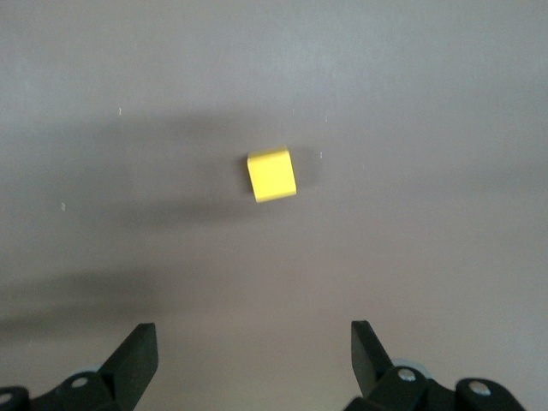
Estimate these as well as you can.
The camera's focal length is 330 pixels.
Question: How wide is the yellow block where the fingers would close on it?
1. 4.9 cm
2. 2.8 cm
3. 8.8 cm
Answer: 1.

